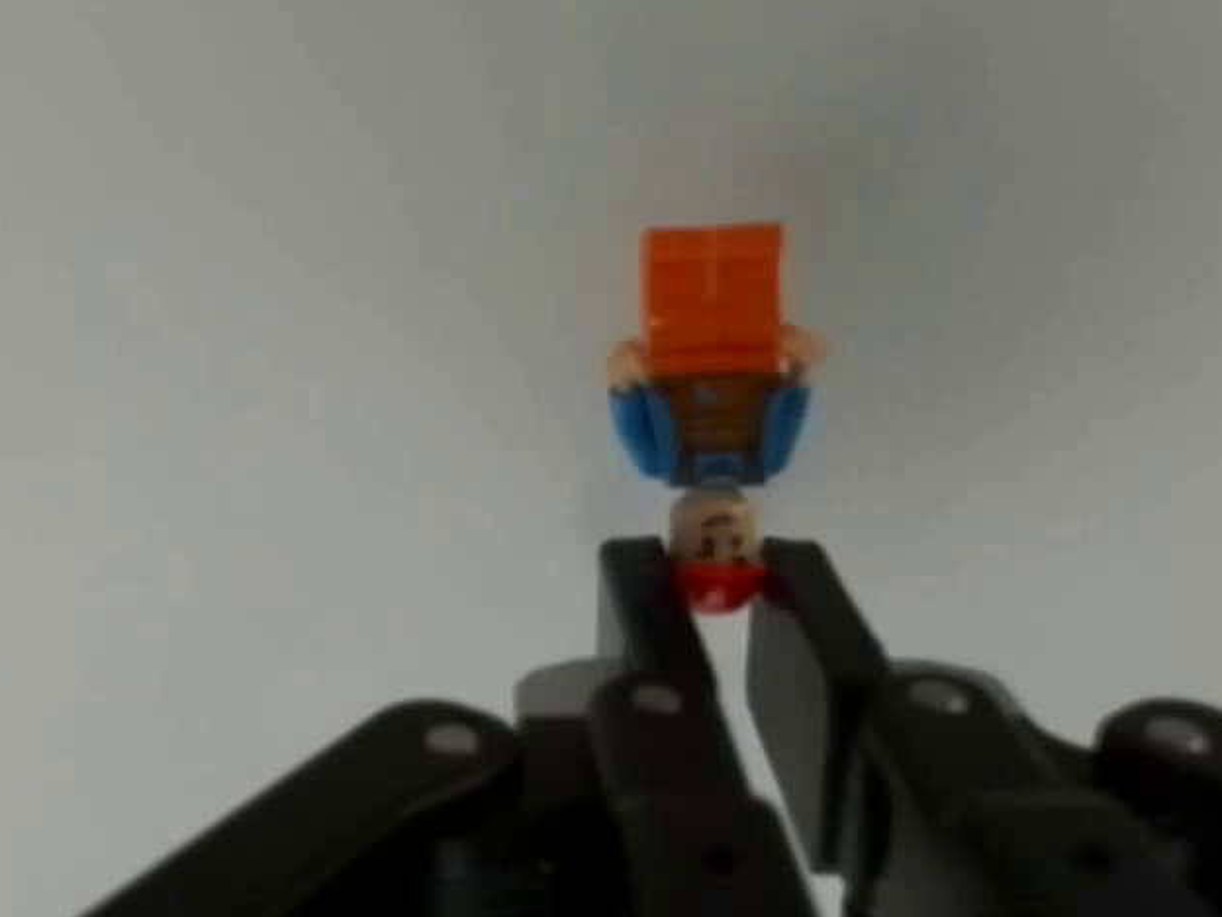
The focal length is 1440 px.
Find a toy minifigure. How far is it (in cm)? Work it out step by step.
Location: (717, 418)
Opposite edges: (610, 384), (797, 433)
Size in pixels = √((797 − 610)² + (433 − 384)²) = 193 px
True size ≈ 2.2 cm
Depth = focal length × true size ÷ size in pixels = 1440 × 2.2 ÷ 193 = 16.4 cm
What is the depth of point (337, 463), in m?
0.189
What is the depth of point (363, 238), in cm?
18.3
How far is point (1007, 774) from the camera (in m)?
0.117
